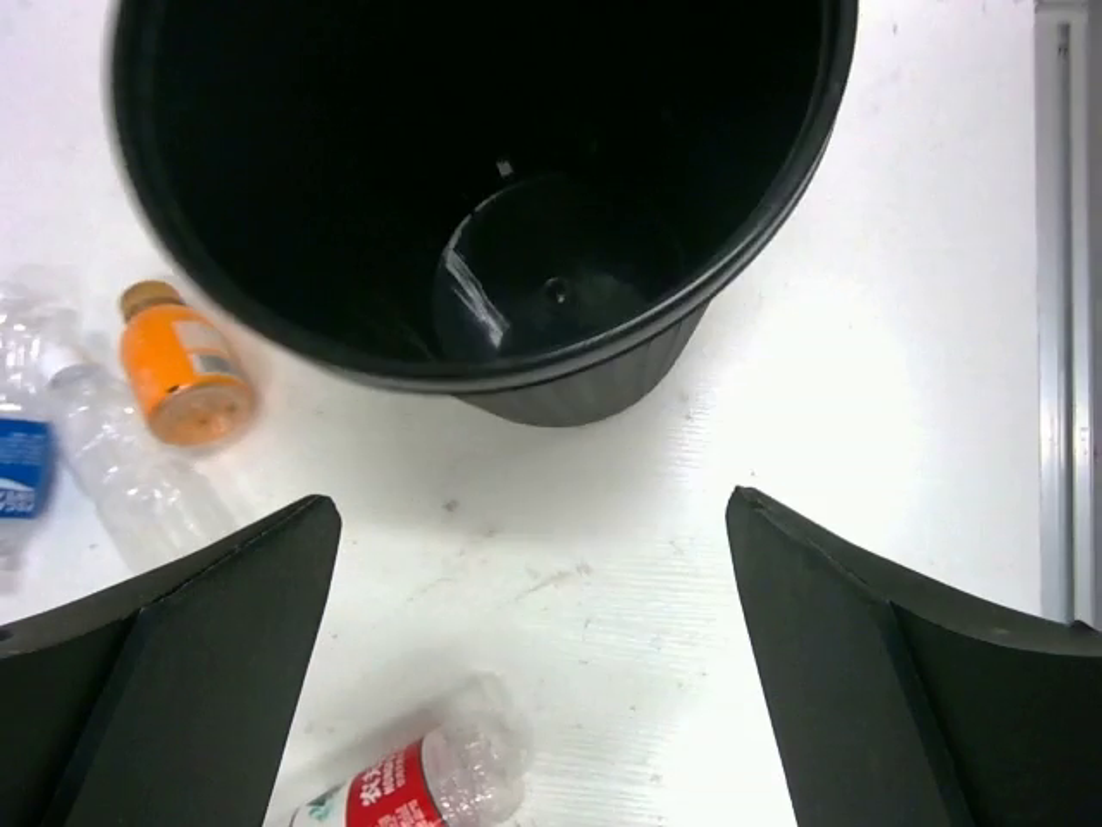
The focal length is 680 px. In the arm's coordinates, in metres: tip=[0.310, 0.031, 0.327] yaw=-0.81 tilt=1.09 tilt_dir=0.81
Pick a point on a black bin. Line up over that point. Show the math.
Black bin: at (491, 202)
Spot straight below the gripper: (599, 546)
Gap right in the image ≈ -0.067 m
Gap up in the image ≈ 0.240 m
Image right, in the arm's axes = (cos(yaw), sin(yaw)) = (cos(-0.81), sin(-0.81)) = (0.689, -0.724)
Image up, in the arm's axes = (-sin(yaw), cos(yaw)) = (0.724, 0.689)
Move = gap right * image right + gap up * image up = -0.067 * (0.689, -0.724) + 0.240 * (0.724, 0.689) = (0.128, 0.214) m
New position = tip + move = (0.310, 0.031) + (0.128, 0.214) = (0.438, 0.245) m
Length of the move = sqrt(0.128^2 + 0.214^2) = 0.249 m
Lined up before the move (within 0.02 m)? 0.249 >= 0.02, so no
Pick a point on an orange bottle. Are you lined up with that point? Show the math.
Orange bottle: at (185, 374)
Spot straight below the gripper: (599, 546)
Gap right in the image ≈ -0.249 m
Gap up in the image ≈ 0.106 m
Image right, in the arm's axes = (cos(yaw), sin(yaw)) = (cos(-0.81), sin(-0.81)) = (0.689, -0.724)
Image up, in the arm's axes = (-sin(yaw), cos(yaw)) = (0.724, 0.689)
Move = gap right * image right + gap up * image up = -0.249 * (0.689, -0.724) + 0.106 * (0.724, 0.689) = (-0.095, 0.253) m
New position = tip + move = (0.310, 0.031) + (-0.095, 0.253) = (0.215, 0.284) m
Length of the move = sqrt((-0.095)^2 + 0.253^2) = 0.270 m
Lined up (within 0.02 m)? 0.270 >= 0.02, so no
